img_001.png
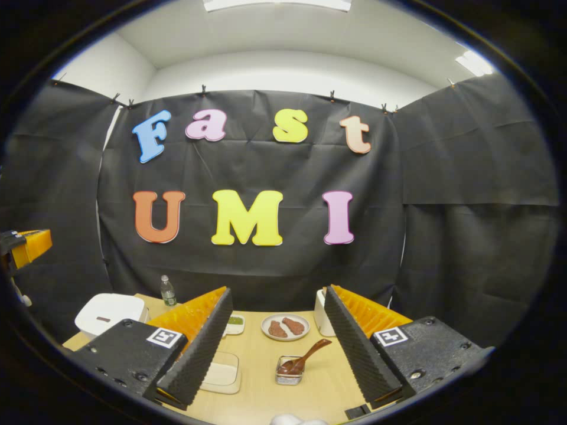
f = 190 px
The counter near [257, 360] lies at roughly 44 centimetres from the camera.
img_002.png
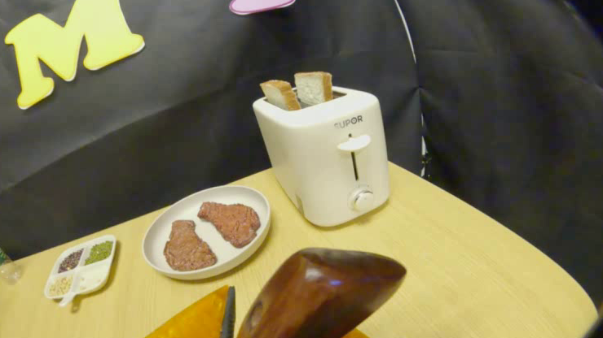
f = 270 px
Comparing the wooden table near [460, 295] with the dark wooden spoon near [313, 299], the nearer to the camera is the dark wooden spoon.
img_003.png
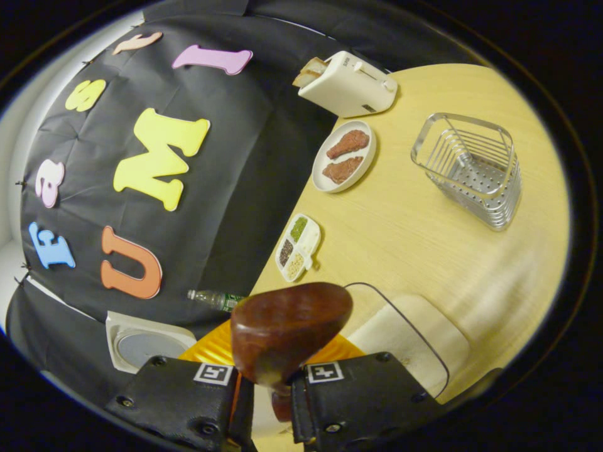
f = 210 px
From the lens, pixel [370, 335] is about 22 centimetres away.
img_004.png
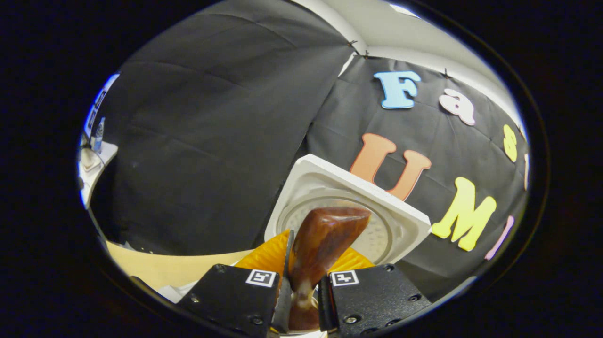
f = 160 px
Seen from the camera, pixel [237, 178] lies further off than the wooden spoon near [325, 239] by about 56 centimetres.
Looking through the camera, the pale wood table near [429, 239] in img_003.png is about 22 centimetres away.
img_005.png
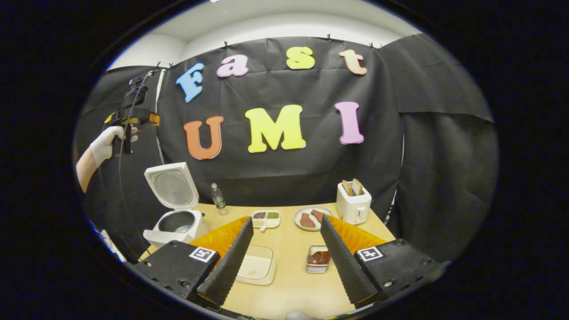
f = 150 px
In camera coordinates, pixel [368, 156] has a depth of 87 centimetres.
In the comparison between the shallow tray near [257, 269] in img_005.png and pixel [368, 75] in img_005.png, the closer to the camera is the shallow tray near [257, 269] in img_005.png.
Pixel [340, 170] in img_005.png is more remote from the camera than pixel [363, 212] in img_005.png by 36 centimetres.
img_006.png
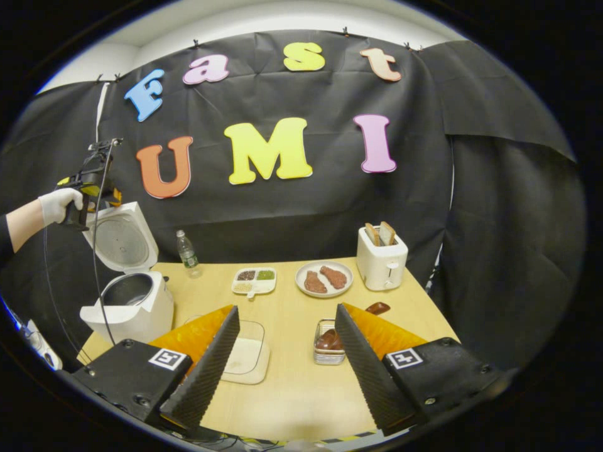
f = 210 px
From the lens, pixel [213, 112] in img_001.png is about 93 centimetres away.
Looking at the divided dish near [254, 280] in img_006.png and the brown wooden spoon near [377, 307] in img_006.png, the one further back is the divided dish.
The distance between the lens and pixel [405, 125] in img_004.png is 54 centimetres.
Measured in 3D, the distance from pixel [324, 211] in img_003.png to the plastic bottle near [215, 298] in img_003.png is 41 centimetres.
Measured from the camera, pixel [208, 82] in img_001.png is 97 centimetres away.
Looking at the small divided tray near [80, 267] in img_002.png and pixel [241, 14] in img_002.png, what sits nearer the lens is the small divided tray near [80, 267] in img_002.png.
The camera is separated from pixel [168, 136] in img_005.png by 73 centimetres.
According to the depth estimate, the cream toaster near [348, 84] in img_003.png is 28 centimetres from the camera.
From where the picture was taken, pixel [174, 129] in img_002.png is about 53 centimetres away.
